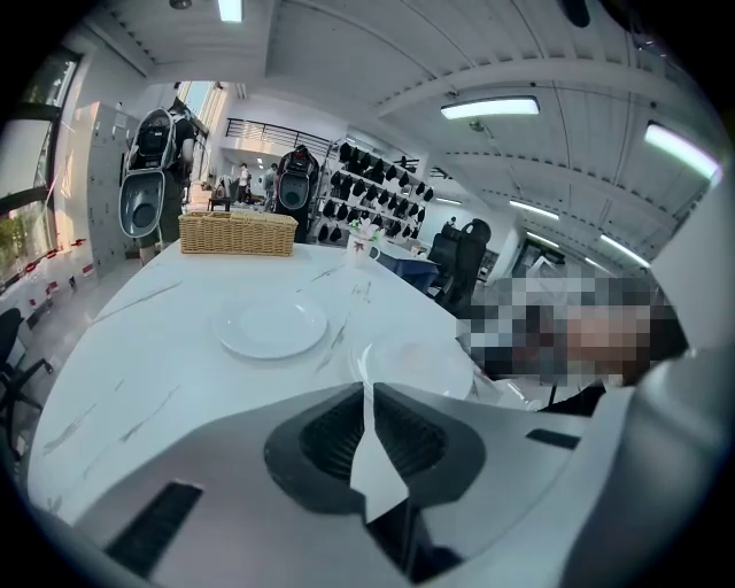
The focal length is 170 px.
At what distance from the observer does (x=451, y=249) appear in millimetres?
2377

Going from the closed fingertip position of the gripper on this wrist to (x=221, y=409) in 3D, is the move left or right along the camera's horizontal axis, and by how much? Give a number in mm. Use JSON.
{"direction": "left", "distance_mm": 135}

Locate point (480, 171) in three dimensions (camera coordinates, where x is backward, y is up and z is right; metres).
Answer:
(-3.133, 2.999, 2.712)

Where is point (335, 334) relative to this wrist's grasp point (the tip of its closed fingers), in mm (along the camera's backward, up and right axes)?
(-138, -1, -53)

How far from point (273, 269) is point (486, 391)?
1.589ft

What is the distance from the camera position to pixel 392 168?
2.552 meters

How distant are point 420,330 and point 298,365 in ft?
0.760

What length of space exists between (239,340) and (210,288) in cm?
14.9

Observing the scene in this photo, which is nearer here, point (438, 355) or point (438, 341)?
point (438, 355)

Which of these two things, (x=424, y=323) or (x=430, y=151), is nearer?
(x=424, y=323)

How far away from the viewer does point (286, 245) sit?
45.8cm

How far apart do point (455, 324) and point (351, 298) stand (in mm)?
260

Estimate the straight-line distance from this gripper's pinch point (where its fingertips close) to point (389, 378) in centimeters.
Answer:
10.0

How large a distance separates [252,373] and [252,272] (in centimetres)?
25.8

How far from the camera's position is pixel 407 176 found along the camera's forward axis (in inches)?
106.96

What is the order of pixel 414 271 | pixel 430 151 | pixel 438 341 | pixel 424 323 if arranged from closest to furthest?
pixel 438 341 < pixel 424 323 < pixel 414 271 < pixel 430 151

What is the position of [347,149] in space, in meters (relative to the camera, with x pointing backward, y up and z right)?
(-2.054, 2.146, -0.276)

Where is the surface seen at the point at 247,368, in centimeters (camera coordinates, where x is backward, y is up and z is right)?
(-15.5, -7.5, -12.6)

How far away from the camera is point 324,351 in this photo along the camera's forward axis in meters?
0.212

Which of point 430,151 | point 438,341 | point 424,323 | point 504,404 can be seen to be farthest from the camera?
point 430,151

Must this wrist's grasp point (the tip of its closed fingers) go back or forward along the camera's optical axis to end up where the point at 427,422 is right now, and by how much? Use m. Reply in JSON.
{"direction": "back", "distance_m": 0.051}

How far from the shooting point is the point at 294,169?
1053 mm

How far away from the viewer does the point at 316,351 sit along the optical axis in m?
0.208

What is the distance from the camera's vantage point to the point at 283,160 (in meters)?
1.026

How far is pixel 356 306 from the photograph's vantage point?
1.109 feet

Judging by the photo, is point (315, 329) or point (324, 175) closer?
point (315, 329)

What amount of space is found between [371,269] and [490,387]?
0.468m
